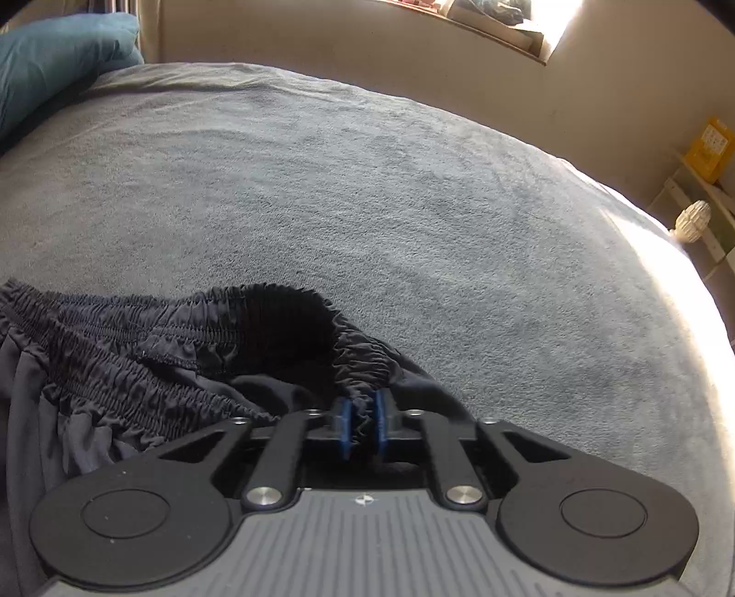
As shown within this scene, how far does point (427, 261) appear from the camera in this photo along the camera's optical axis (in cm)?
25.8

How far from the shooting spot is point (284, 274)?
219mm

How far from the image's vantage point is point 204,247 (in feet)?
0.712

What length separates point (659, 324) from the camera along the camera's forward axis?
30.7 centimetres

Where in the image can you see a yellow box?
(710,147)

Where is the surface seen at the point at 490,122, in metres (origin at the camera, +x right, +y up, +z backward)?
(0.446, 0.684, -1.025)

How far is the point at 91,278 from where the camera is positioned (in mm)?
181

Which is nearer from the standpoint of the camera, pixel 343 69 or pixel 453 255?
pixel 453 255

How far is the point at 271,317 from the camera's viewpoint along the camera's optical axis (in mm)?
159

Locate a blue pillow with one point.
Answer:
[60,55]

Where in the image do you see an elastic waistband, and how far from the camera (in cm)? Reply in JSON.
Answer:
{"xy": [257, 322], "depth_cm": 15.9}

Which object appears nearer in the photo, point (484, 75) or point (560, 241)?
point (560, 241)

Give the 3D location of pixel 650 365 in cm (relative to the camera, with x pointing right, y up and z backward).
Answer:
(29.5, -5.3, -26.2)

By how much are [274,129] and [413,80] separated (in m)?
0.897

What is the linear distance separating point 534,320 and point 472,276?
6.2 centimetres

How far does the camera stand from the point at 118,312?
0.144 meters

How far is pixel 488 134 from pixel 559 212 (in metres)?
0.189

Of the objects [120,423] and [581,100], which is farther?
[581,100]

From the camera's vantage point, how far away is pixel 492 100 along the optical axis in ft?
3.145

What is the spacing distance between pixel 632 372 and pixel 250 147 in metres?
0.431
